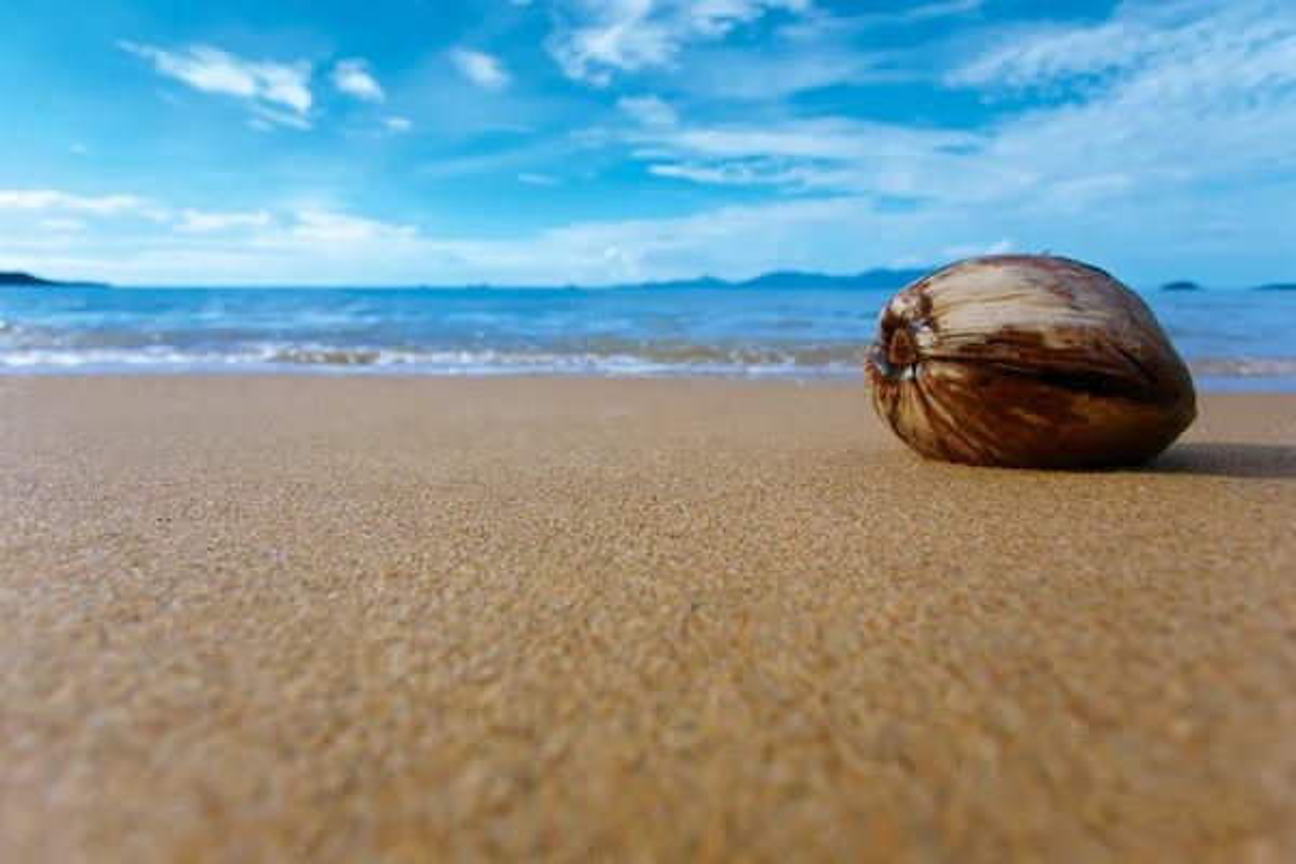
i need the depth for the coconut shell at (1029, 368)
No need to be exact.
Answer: Approximately 611mm.
